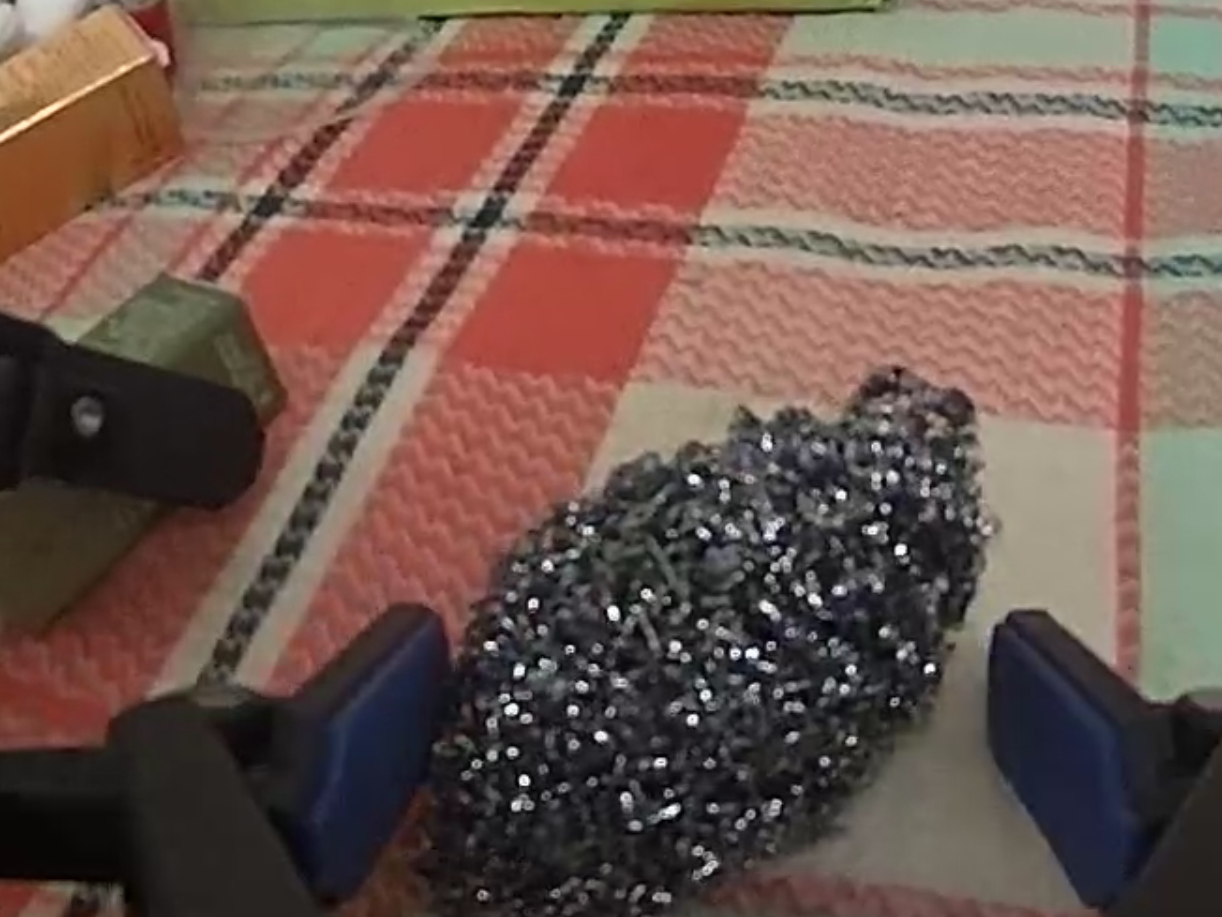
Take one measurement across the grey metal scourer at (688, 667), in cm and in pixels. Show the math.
Actual size ≈ 6.2 cm
Endpoints: (430, 809), (983, 507)
Size in pixels = √((983 − 430)² + (809 − 507)²) = 630 px
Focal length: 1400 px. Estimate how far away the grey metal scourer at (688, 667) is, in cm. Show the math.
Distance = focal length × actual size / size in pixels = 1400 × 6.2 / 630 = 13.8 cm
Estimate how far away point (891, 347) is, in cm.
22.4
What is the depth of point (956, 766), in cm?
16.0
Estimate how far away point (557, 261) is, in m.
0.25
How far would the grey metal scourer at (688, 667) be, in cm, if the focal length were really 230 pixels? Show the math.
Distance = focal length × actual size / size in pixels = 230 × 6.2 / 630 = 2.3 cm
